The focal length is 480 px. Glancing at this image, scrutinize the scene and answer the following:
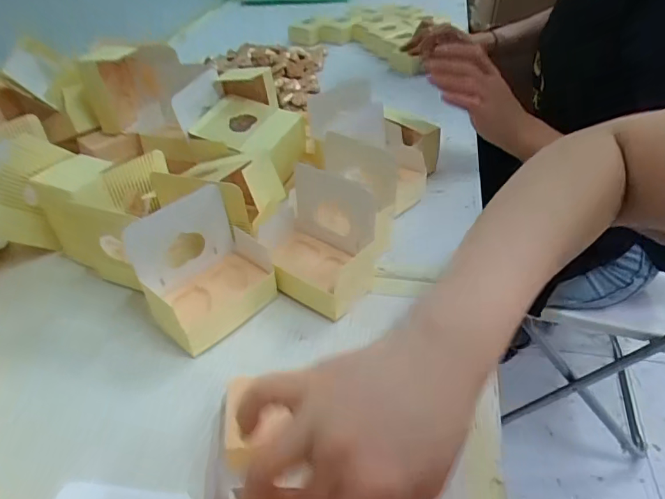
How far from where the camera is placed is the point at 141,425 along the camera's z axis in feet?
1.19

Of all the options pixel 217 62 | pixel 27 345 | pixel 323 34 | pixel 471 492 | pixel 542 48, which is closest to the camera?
pixel 471 492

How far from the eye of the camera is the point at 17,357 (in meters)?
0.42

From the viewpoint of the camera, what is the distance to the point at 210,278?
17.33 inches

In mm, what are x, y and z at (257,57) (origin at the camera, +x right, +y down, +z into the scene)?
(-139, -357, 885)

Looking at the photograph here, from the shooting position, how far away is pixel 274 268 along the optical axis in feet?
1.44

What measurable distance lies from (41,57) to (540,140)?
2.279ft

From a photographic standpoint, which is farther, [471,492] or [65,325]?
[65,325]

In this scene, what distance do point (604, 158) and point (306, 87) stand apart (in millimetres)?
610

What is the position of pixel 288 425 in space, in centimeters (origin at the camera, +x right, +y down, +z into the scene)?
(-2.2, 8.9, 24.1)

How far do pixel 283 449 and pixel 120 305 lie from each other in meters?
0.29

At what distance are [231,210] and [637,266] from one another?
2.162 ft

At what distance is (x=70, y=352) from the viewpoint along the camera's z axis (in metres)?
0.42

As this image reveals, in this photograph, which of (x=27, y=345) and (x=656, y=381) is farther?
(x=656, y=381)

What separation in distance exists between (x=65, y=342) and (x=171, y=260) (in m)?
0.12

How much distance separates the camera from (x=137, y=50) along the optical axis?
0.63m

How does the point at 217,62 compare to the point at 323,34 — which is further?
the point at 323,34

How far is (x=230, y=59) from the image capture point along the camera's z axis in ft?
2.96

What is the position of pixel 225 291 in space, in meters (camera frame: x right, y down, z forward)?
(-0.098, 0.039, 0.437)

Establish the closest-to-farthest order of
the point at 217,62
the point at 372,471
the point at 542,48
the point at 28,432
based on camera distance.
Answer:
the point at 372,471, the point at 28,432, the point at 542,48, the point at 217,62

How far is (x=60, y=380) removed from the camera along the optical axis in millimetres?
402

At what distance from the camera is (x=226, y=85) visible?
601 mm

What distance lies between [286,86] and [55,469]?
65.3 cm
